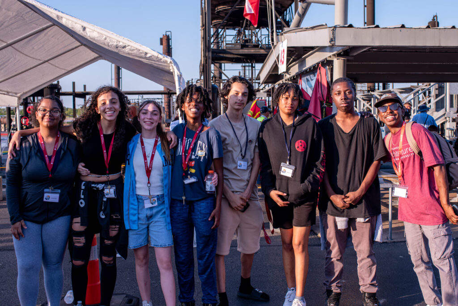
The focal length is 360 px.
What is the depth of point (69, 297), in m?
3.488
